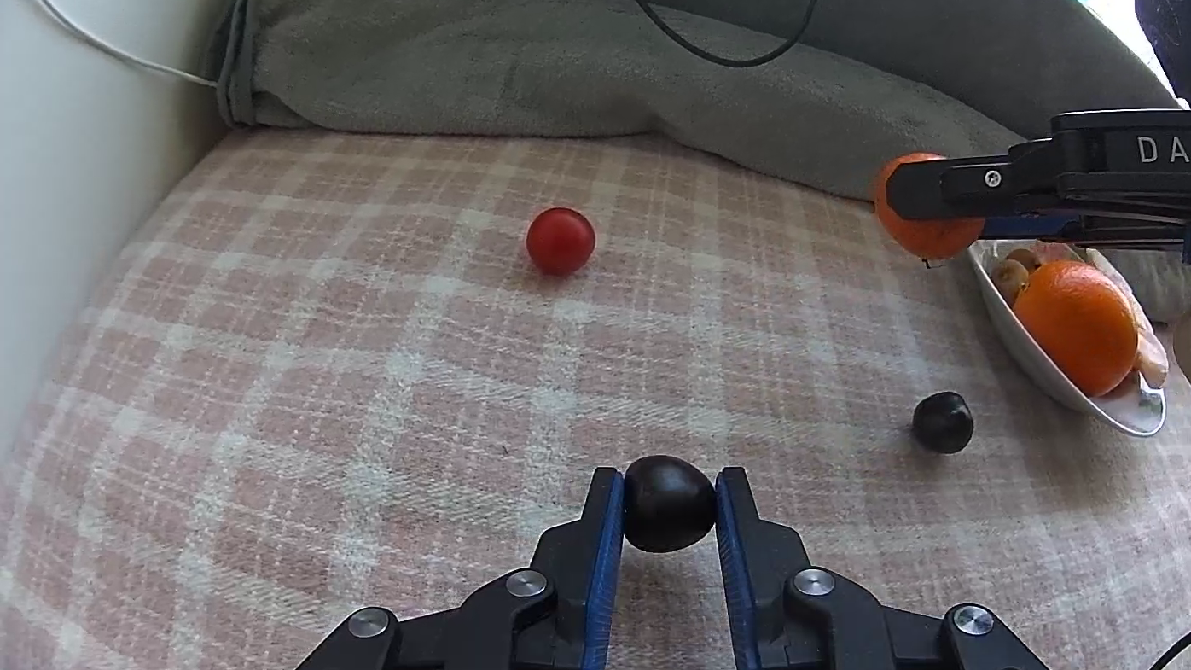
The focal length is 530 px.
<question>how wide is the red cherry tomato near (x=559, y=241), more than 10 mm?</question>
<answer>Yes.</answer>
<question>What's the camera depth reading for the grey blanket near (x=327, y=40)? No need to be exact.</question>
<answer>~192 mm.</answer>
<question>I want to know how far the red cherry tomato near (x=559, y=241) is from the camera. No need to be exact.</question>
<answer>~183 mm.</answer>
